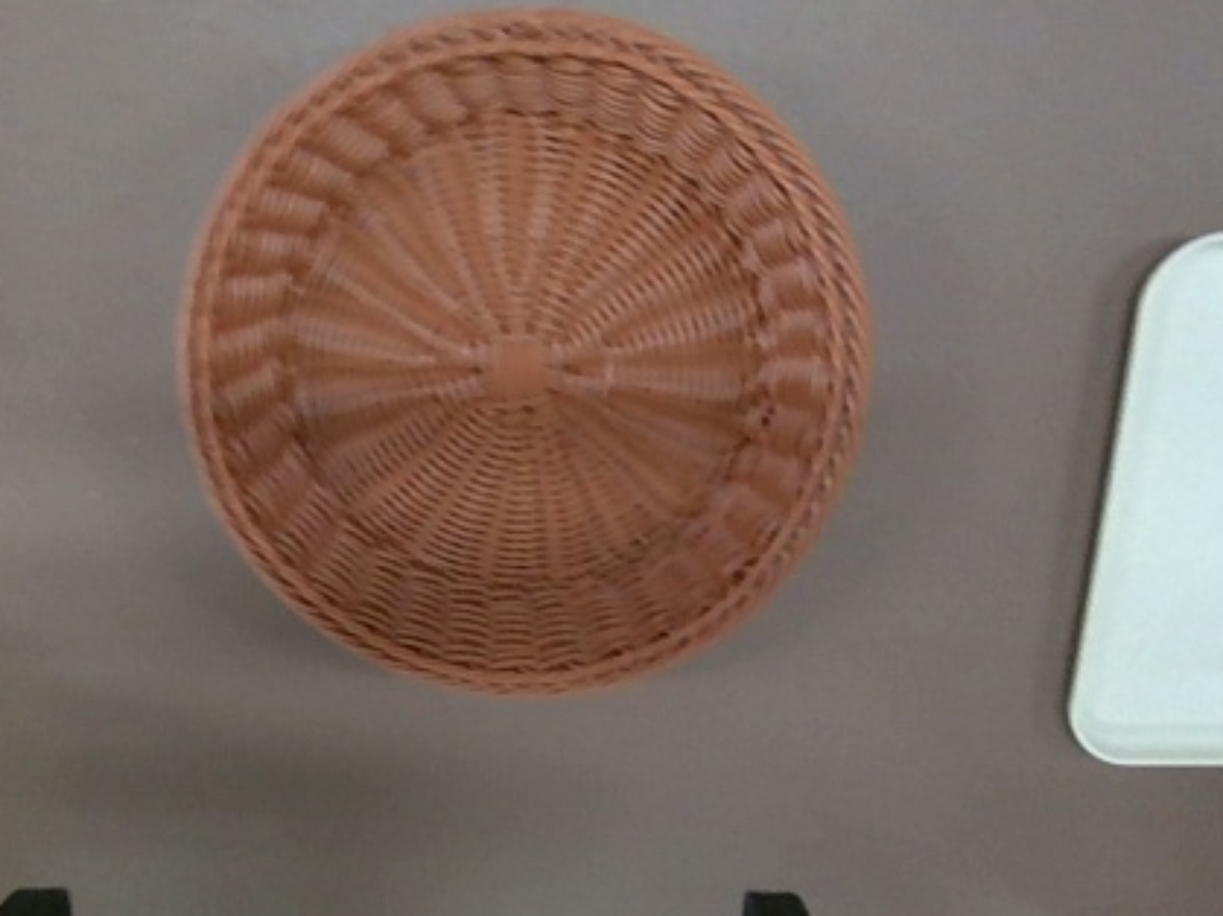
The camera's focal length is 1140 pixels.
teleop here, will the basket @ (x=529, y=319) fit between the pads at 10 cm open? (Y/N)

N

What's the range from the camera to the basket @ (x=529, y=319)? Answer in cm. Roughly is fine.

About 52 cm

